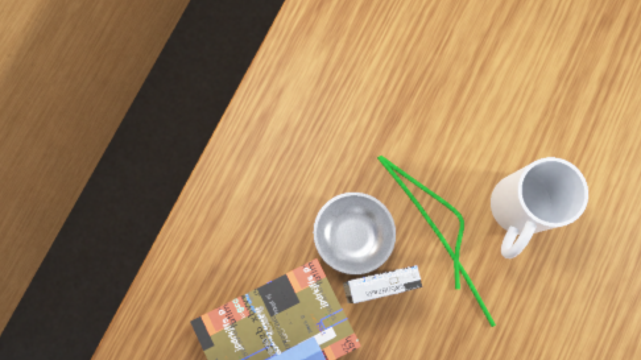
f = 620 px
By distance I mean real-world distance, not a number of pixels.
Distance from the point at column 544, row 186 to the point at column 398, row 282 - 205 millimetres
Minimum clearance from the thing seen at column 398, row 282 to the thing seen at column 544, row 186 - 90 millimetres
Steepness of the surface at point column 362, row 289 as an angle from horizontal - 0°
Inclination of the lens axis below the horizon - 78°
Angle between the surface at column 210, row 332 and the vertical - 90°
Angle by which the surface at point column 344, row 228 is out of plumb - 90°
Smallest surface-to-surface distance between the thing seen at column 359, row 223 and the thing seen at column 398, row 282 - 4 millimetres
